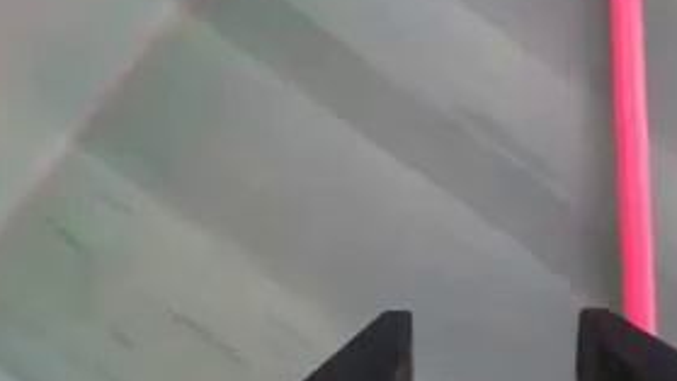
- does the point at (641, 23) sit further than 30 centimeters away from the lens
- No
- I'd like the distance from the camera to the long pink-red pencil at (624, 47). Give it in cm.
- 20.4 centimeters
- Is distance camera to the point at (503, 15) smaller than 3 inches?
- No
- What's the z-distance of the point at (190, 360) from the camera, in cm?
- 20.4 centimeters
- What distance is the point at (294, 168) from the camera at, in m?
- 0.207 meters
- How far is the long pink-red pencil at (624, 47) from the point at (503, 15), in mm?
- 34 millimeters
